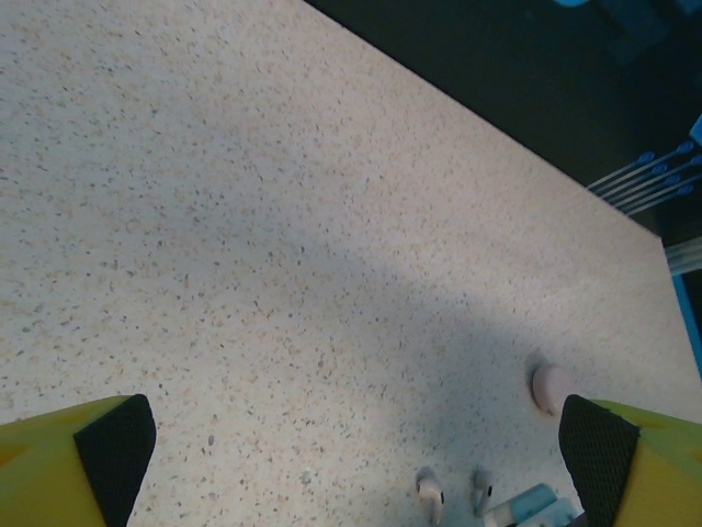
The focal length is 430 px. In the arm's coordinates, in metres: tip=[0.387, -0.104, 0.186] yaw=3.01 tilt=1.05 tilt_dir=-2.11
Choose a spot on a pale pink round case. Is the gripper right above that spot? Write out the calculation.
Pale pink round case: pixel (548, 388)
Spot straight below the gripper: (170, 444)
Error right in the picture ~ 0.322 m
Error up in the picture ~ 0.060 m
Picture right, in the arm's axes = (cos(yaw), sin(yaw)) = (cos(3.01), sin(3.01)) = (-0.991, 0.131)
Picture up, in the arm's axes = (-sin(yaw), cos(yaw)) = (-0.131, -0.991)
Move = error right * picture right + error up * picture up = 0.322 * (-0.991, 0.131) + 0.060 * (-0.131, -0.991) = (-0.327, -0.017) m
Goal = tip + move = (0.387, -0.104) + (-0.327, -0.017) = (0.060, -0.121) m
Length of the move = sqrt((-0.327)**2 + (-0.017)**2) = 0.327 m
Lined up (within 0.02 m)? 0.327 >= 0.02, so no
